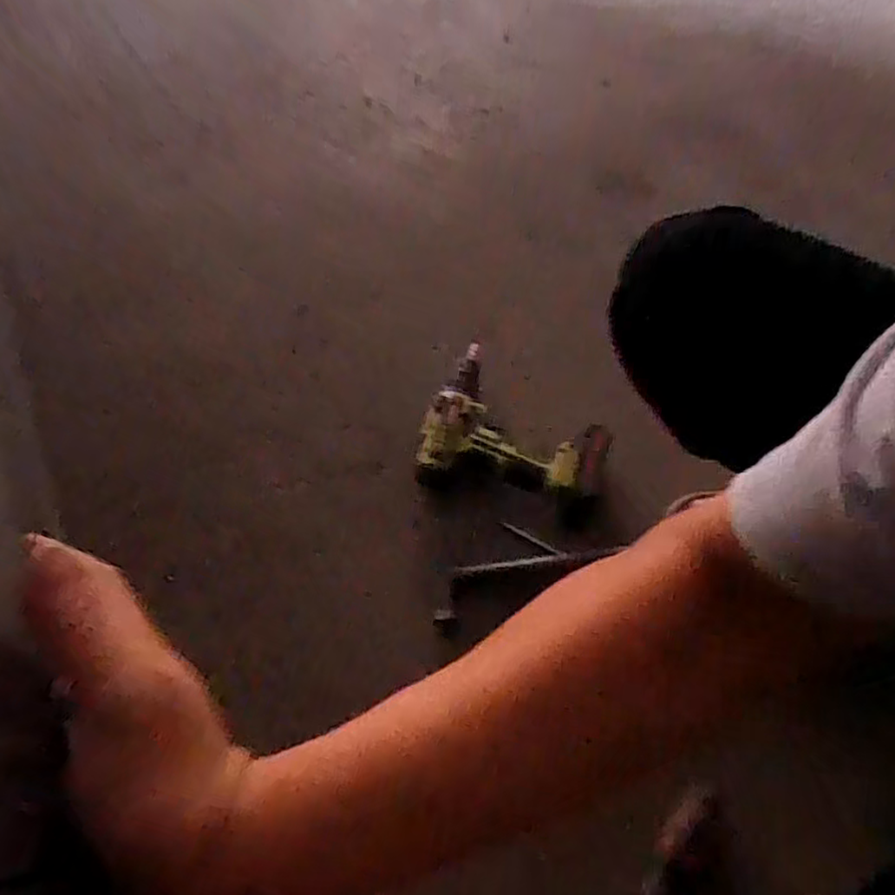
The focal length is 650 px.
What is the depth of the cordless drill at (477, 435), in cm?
78.9
